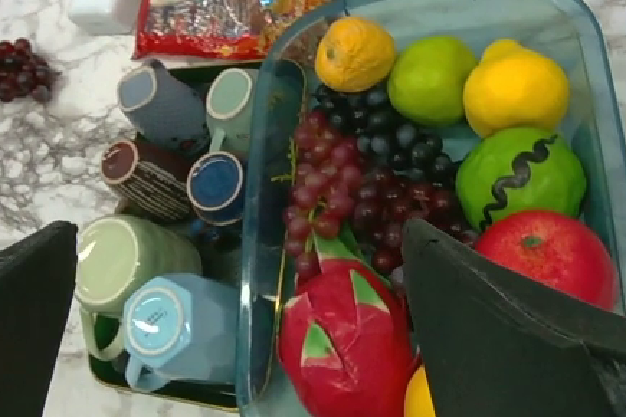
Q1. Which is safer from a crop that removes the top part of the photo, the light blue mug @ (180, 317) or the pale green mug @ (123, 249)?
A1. the light blue mug

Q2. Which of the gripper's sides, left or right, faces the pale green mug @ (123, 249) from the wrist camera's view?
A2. left

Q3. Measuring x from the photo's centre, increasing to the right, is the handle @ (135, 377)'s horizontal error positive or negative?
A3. negative

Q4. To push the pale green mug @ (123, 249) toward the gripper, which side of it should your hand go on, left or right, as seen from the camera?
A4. left

